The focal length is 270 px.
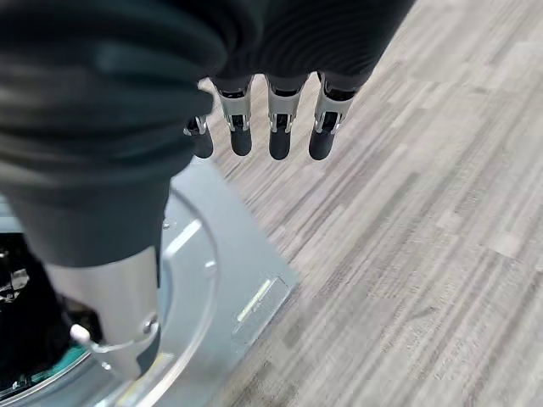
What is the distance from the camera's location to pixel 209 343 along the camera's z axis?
43.1 cm

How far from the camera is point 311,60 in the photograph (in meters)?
0.077

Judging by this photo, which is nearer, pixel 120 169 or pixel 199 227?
pixel 120 169

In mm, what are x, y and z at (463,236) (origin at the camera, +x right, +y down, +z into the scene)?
(414, 39, 535)

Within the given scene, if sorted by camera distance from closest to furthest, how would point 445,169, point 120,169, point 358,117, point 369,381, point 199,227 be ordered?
point 120,169
point 199,227
point 369,381
point 445,169
point 358,117

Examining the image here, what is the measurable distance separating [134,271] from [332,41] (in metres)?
0.078

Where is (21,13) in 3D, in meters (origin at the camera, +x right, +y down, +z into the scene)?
(-0.033, -0.029, 0.037)

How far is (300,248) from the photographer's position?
0.647 metres

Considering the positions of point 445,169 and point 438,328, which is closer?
point 438,328

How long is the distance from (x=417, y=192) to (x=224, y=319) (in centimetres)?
51.3

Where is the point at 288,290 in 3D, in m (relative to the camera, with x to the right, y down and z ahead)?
(0.063, 0.155, 0.560)

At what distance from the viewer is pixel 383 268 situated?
21.92 inches

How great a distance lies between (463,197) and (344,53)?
65.3cm

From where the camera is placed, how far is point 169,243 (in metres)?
0.312

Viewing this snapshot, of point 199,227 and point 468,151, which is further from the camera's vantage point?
point 468,151

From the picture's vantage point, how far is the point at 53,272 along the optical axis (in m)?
0.063

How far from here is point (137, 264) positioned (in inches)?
2.62

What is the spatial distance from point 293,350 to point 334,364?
0.080 m

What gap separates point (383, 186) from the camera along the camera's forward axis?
658 millimetres

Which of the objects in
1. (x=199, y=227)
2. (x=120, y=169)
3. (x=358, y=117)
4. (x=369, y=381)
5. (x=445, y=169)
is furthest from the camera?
(x=358, y=117)

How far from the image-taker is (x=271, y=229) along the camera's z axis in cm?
70.6

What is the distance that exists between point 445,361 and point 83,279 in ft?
1.870

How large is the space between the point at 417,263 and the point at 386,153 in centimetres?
31.4
